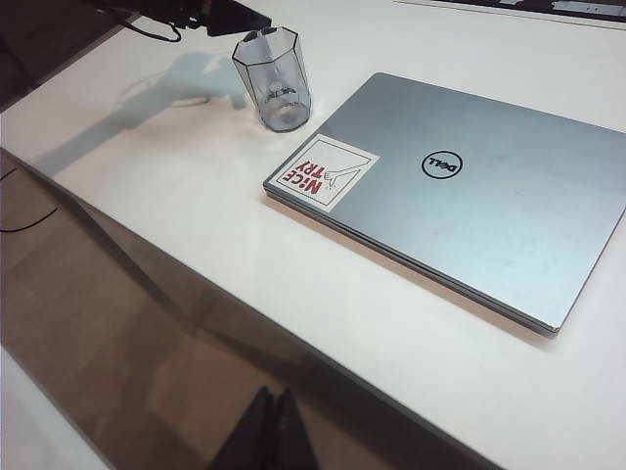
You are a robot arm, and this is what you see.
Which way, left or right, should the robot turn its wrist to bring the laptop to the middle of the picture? right
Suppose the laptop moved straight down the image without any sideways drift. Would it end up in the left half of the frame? no
